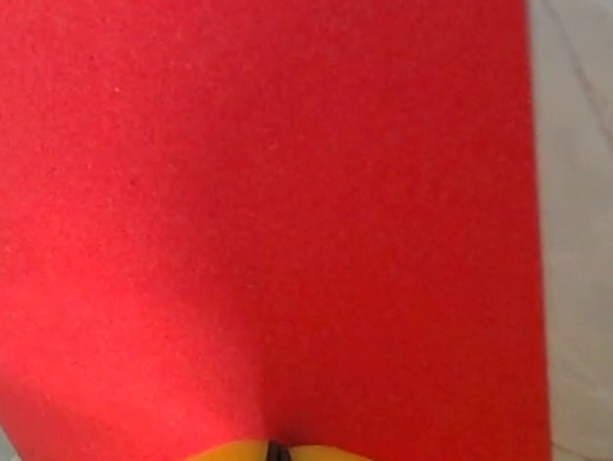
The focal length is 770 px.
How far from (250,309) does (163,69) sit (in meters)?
0.027

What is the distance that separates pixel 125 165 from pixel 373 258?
27 millimetres

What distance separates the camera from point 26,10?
0.232 feet

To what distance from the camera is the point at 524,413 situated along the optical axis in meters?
0.068

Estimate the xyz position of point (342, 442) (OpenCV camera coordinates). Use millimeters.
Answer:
(4, 23, 84)

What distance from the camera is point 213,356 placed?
0.288 feet

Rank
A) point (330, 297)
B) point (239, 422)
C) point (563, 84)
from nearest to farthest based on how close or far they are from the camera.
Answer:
point (563, 84) < point (330, 297) < point (239, 422)

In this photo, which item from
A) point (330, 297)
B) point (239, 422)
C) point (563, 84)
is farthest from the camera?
point (239, 422)

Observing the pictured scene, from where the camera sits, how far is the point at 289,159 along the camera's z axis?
0.212 feet

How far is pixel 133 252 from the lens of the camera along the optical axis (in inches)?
3.31

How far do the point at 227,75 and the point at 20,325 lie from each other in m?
0.064

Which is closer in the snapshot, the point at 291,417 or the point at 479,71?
the point at 479,71

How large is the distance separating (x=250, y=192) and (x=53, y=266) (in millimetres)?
38

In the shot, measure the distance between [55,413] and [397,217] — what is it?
0.081m

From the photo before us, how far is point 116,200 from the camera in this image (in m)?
0.080

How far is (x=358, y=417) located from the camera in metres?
0.080

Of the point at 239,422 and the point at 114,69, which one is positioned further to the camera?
the point at 239,422

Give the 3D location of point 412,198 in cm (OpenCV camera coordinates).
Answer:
(0.8, -0.3, 6.1)

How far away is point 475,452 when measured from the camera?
0.074 meters

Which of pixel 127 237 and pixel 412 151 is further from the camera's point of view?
pixel 127 237

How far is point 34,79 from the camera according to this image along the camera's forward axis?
0.249 feet

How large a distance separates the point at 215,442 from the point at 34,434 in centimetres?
4.9

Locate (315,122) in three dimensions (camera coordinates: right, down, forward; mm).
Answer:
(1, -9, 61)
